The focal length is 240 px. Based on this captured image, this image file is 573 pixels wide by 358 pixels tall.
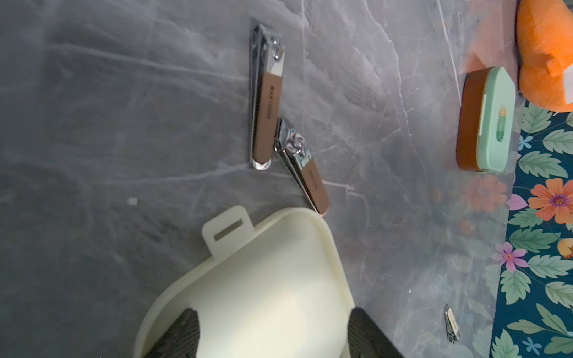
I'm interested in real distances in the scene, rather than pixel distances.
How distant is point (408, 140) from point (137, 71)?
0.203 meters

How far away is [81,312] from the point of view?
0.075 m

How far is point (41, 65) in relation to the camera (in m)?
0.066

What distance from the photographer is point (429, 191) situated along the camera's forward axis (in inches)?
9.78

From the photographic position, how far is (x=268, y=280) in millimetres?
123

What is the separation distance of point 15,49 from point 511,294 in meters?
0.827

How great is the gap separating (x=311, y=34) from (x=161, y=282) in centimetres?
13.3

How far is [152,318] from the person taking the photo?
0.088 metres

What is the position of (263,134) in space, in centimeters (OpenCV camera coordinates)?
(-1.1, -1.9, 10.9)

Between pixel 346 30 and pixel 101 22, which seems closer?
pixel 101 22

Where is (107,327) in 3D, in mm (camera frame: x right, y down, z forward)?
(-63, 49, 79)

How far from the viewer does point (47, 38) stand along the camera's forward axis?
0.218 feet

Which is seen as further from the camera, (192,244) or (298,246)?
(298,246)

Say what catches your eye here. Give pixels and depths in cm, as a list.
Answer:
- cream lid (261, 284): 12.1 cm

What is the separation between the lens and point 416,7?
201 mm

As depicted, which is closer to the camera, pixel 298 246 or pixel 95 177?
pixel 95 177

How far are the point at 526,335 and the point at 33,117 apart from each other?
0.837 meters

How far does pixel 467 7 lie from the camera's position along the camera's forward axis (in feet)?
0.899
